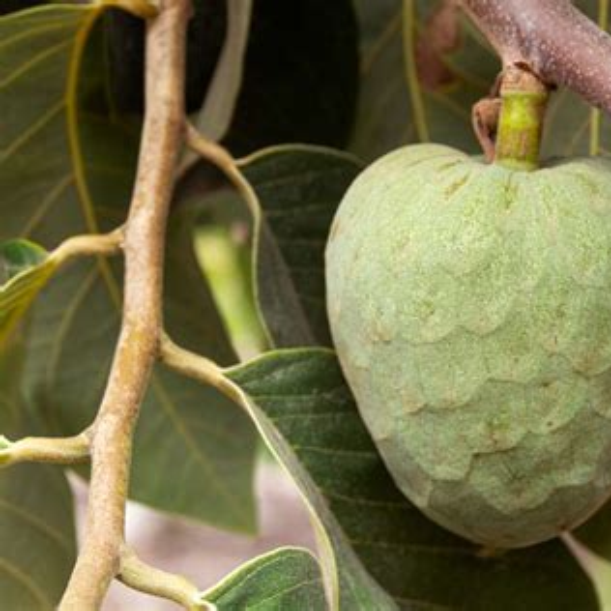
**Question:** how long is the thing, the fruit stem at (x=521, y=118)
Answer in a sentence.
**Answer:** It measures roughly 25 mm.

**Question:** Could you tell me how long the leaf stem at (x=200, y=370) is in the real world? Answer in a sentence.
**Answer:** It's 27 mm long.

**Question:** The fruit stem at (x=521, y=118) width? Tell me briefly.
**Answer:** About 11 mm.

